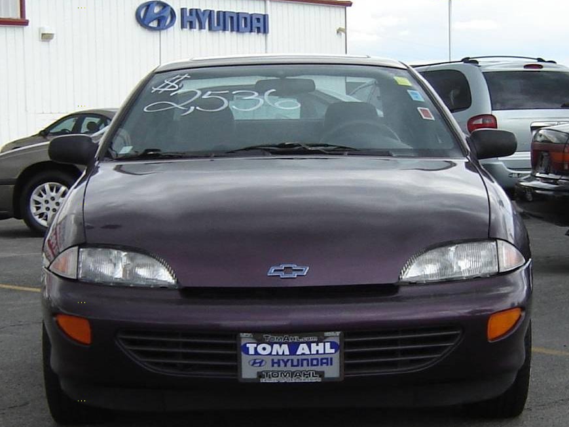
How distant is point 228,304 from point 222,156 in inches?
47.1

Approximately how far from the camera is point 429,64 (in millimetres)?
13656

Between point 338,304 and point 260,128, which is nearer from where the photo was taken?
point 338,304

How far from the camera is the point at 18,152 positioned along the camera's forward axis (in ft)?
37.7

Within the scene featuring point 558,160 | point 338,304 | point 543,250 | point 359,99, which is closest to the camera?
point 338,304

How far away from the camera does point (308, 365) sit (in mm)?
3677

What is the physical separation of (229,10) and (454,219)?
2924 cm

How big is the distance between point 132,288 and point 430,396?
1.06 metres

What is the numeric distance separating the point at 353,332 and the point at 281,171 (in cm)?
96

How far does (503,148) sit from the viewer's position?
17.6 ft

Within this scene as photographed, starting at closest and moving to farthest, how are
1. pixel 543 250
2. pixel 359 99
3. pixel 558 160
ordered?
pixel 359 99 < pixel 558 160 < pixel 543 250

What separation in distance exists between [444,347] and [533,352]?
6.16ft

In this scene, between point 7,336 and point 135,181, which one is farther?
point 7,336

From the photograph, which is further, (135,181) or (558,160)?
(558,160)

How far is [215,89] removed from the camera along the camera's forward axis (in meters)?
5.29

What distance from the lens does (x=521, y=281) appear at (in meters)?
3.92

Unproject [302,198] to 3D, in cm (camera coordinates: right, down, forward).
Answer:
(6, -5, 406)

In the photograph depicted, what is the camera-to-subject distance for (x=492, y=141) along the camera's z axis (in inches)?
210

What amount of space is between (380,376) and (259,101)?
1.83 metres

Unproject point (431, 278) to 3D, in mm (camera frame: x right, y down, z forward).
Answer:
(483, 215, 3774)

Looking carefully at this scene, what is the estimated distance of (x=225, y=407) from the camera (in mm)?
3761

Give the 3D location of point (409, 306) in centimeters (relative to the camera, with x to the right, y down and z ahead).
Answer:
(40, 30, 369)

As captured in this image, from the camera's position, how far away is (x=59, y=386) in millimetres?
4140
